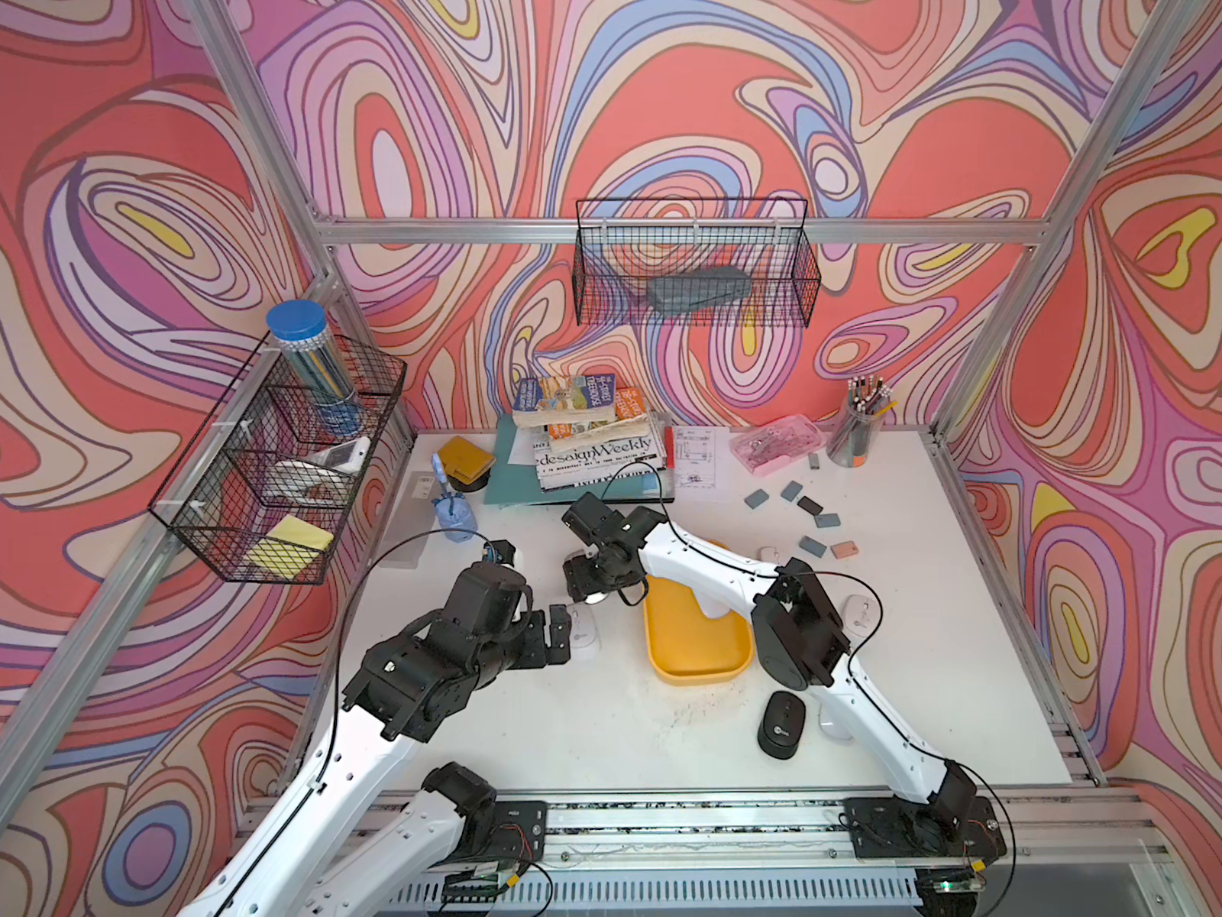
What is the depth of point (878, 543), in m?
1.039
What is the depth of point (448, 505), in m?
0.969
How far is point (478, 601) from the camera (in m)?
0.516
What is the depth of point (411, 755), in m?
0.468
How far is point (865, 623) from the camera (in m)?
0.919
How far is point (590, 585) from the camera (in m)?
0.872
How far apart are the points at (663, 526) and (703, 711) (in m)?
0.322
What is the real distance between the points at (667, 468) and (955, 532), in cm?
56.5
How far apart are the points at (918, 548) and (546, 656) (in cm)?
73.5
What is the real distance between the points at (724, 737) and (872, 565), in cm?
41.3
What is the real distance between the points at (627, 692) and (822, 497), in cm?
53.6
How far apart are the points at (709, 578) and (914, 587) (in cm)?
51.9
